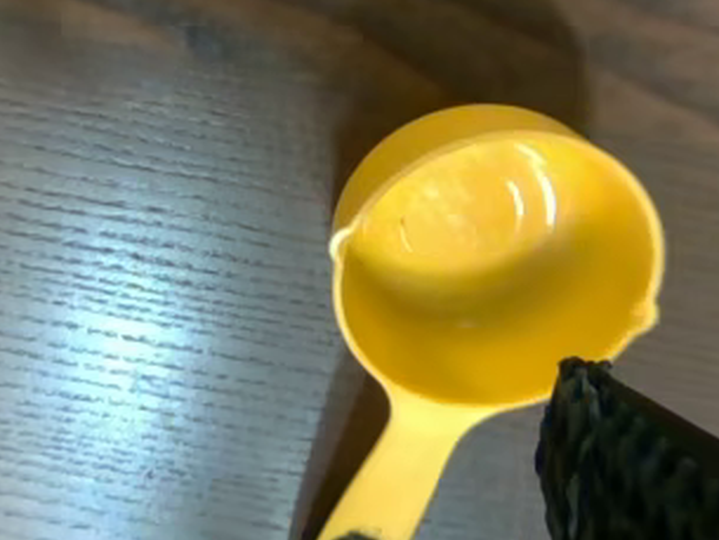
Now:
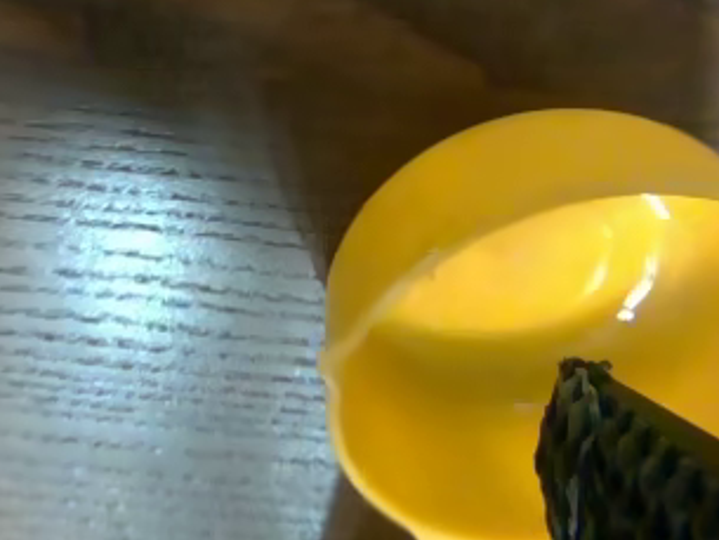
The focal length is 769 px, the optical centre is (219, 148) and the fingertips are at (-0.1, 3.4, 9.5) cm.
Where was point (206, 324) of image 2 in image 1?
[245, 254]
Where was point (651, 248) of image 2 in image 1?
[549, 210]
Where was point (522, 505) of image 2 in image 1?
[461, 383]
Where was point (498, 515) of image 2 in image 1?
[444, 386]
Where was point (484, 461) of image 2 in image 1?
[437, 356]
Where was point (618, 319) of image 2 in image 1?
[530, 260]
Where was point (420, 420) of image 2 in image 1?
[394, 325]
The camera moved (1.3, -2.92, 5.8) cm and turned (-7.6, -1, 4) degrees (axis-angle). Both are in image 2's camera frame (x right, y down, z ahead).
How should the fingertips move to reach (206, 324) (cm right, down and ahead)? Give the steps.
Match in image 1: (245, 254)
Lens distortion: small
With the camera's turn undone = (245, 254) rotated by (7.6, 1, -4) degrees = (262, 149)
Shift in y = 149 − 324 = -175 px
Pixels from centre = 149 − 148 = 1 px
Depth = (focal length × move down − pixels from centre × move ahead) / shift = (769 × (-2.92) − 1 × 5.8) / (-175) = (-2245.48 − 5.8) / (-175) = -2251.28 / (-175) = 12.9 cm
Right of the camera = (x − centre x) × depth / focal length = (206 − 219) × 12.9 / 769 = -0.2 cm
Down from the camera = (y − centre y) × depth / focal length = (324 − 148) × 12.9 / 769 = 3.0 cm
Offset = (right, down, depth) − fingertips = (-0.2, 3.0, 12.9) − (-0.1, 3.4, 9.5) = (-0.1, -0.4, 3.4) cm
Is that point where the fingertips would close? no
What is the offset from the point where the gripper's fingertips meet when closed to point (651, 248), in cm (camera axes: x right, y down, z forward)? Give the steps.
Match in image 1: (549, 210)
Lens distortion: small
With the camera's turn undone = (549, 210) rotated by (7.6, 1, -4) degrees = (565, 84)
Shift in y = 84 − 248 = -164 px
Pixels from centre = 84 − 148 = -64 px
Depth = (focal length × move down − pixels from centre × move ahead) / shift = (769 × (-2.92) − (-64) × 5.8) / (-164) = (-2245.48 − (-371.2)) / (-164) = -1874.28 / (-164) = 11.4 cm
Right of the camera = (x − centre x) × depth / focal length = (651 − 219) × 11.4 / 769 = 6.4 cm
Down from the camera = (y − centre y) × depth / focal length = (248 − 148) × 11.4 / 769 = 1.5 cm
Offset = (right, down, depth) − fingertips = (6.4, 1.5, 11.4) − (-0.1, 3.4, 9.5) = (6.5, -1.9, 1.9) cm
Is that point where the fingertips would close? no
